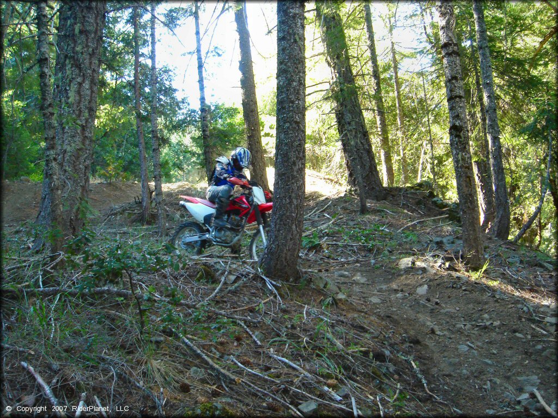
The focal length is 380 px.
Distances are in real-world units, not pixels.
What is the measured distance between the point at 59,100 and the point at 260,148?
22.7ft

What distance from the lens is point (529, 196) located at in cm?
1692

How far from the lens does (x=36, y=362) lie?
2922 millimetres

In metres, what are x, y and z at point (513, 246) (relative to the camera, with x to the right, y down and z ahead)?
(5.13, 0.82, 8.36)

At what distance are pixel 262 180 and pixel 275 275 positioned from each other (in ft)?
23.5

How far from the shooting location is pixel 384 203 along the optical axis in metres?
11.4

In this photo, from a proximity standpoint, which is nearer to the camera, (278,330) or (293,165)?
(278,330)

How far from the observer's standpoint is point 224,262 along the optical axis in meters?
5.84

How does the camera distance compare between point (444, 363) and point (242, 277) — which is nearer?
point (444, 363)

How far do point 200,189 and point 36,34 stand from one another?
1369cm

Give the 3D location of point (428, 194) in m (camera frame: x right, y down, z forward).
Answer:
(4.63, -0.47, 11.88)

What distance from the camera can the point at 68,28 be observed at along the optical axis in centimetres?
604

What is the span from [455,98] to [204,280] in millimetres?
5041

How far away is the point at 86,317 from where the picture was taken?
3.66 m

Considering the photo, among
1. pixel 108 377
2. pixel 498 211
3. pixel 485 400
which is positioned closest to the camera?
pixel 108 377

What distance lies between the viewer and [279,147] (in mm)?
5117

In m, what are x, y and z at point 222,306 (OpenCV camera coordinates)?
(-0.69, 1.17, 4.61)

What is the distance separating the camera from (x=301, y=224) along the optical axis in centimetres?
529

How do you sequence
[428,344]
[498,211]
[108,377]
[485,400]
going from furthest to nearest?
[498,211]
[428,344]
[485,400]
[108,377]

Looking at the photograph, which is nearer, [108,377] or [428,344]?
[108,377]

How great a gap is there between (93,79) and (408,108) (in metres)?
19.8

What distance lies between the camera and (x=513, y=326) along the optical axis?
4.98m

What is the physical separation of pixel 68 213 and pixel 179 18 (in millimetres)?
7646
